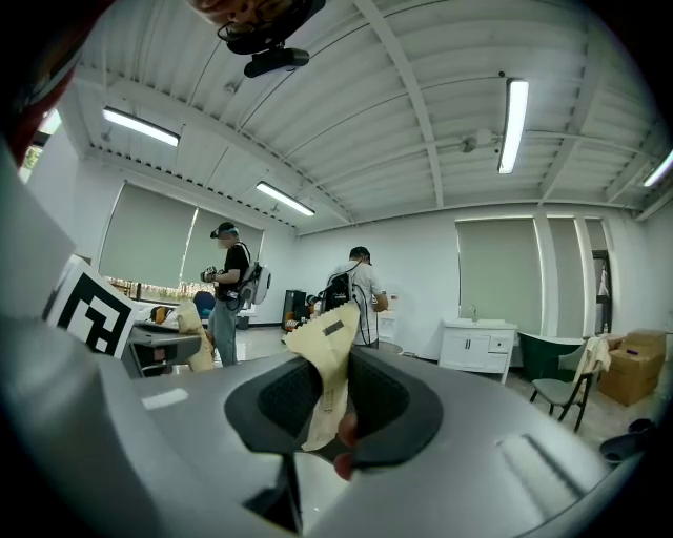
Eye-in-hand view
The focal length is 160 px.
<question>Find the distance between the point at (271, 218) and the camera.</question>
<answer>Close to 12.8 feet.</answer>
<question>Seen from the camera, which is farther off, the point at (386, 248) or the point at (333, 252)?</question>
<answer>Farther: the point at (333, 252)</answer>
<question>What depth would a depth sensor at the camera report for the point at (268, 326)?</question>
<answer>About 12.6 feet from the camera.</answer>
